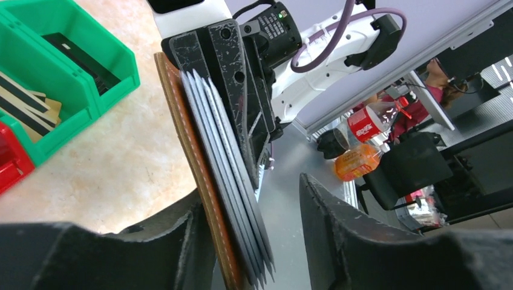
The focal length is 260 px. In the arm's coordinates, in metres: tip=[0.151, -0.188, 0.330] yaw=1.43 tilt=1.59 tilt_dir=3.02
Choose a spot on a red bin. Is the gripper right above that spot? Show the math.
Red bin: at (16, 165)
Where the gripper would land: (104, 287)
Gap right in the image ≈ -0.150 m
Gap up in the image ≈ 0.097 m
Image right, in the arm's axes = (cos(yaw), sin(yaw)) = (cos(1.43), sin(1.43)) = (0.140, 0.990)
Image up, in the arm's axes = (-sin(yaw), cos(yaw)) = (-0.990, 0.140)
Move = gap right * image right + gap up * image up = -0.150 * (0.140, 0.990) + 0.097 * (-0.990, 0.140) = (-0.117, -0.135) m
New position = tip + move = (0.151, -0.188) + (-0.117, -0.135) = (0.034, -0.323) m
Length of the move = sqrt((-0.117)^2 + (-0.135)^2) = 0.179 m
Lined up (within 0.02 m)? 0.179 >= 0.02, so no
